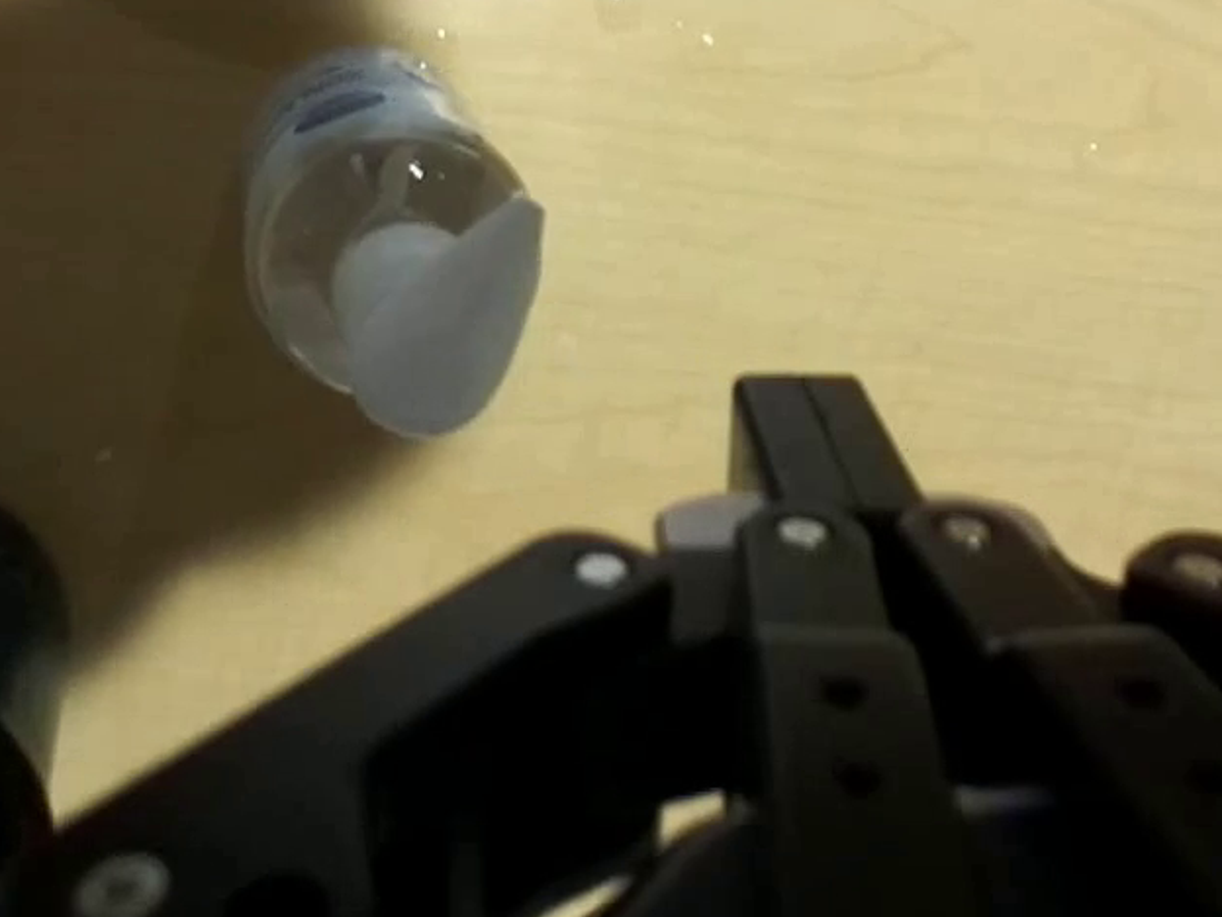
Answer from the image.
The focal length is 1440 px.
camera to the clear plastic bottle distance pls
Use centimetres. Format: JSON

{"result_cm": 25}

